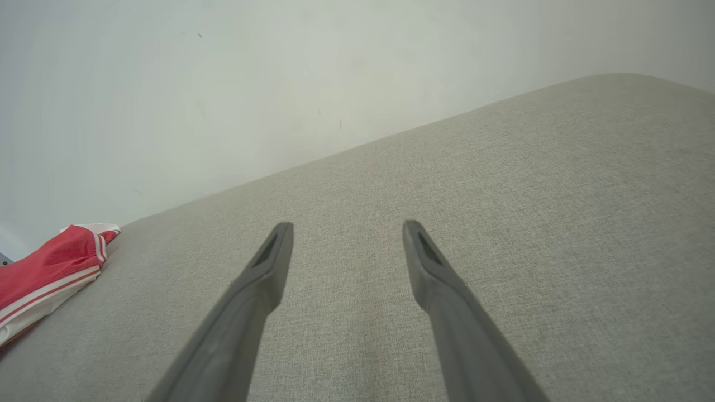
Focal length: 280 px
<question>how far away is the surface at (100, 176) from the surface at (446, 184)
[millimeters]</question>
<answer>Roughly 859 mm in a straight line.</answer>
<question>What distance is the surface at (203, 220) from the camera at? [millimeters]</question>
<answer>Approximately 369 mm.</answer>
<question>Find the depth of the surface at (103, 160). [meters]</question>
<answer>0.655 m from the camera.</answer>
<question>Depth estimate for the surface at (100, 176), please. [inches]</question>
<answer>The camera is 27.0 in from the surface at (100, 176).</answer>
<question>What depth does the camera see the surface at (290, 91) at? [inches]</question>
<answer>Around 21.1 in.</answer>
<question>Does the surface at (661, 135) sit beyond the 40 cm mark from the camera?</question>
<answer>No.</answer>
